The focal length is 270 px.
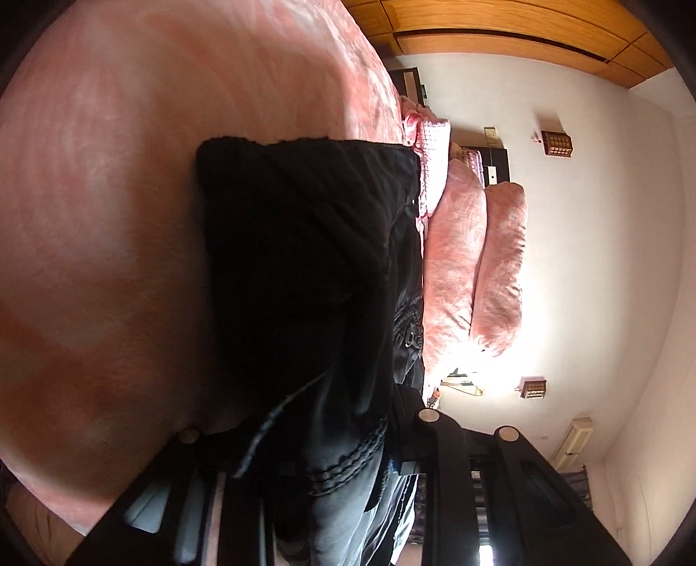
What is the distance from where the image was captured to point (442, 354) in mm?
752

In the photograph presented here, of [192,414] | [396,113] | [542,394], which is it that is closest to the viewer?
[192,414]

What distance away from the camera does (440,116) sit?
155.6 cm

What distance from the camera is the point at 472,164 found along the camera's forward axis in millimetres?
1038

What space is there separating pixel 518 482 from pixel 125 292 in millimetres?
114

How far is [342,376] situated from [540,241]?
2.139 meters

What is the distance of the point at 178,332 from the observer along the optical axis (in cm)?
6.5

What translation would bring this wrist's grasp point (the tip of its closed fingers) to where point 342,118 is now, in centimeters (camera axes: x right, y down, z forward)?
(-0.4, -16.4, 3.3)

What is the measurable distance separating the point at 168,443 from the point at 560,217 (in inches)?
89.16

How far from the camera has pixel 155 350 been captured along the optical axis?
0.057 meters

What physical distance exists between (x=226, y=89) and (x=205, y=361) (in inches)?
3.79

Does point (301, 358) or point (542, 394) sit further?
point (542, 394)

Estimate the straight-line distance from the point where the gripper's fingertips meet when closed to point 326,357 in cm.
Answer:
6.1

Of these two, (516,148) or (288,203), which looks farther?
(516,148)

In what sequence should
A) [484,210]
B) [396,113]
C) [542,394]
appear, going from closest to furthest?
1. [396,113]
2. [484,210]
3. [542,394]

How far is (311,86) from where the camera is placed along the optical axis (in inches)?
4.73

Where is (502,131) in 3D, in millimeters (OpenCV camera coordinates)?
(1135, -1203, 1427)

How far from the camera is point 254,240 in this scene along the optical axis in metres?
0.072

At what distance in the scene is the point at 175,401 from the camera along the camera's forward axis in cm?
6.3

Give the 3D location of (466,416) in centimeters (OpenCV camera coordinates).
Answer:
(117.5, 118.6, 223.9)

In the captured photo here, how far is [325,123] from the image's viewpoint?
14.0 cm

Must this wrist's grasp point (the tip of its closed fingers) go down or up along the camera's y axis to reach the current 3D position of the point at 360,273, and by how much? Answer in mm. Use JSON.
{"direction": "up", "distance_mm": 41}

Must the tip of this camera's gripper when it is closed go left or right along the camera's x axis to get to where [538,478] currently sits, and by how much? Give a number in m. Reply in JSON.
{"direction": "right", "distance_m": 0.057}

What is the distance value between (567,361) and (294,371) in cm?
266.4

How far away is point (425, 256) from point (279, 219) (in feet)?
2.289

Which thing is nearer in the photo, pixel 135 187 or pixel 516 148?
pixel 135 187

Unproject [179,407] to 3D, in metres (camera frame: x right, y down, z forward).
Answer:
(-0.051, 0.034, 0.064)
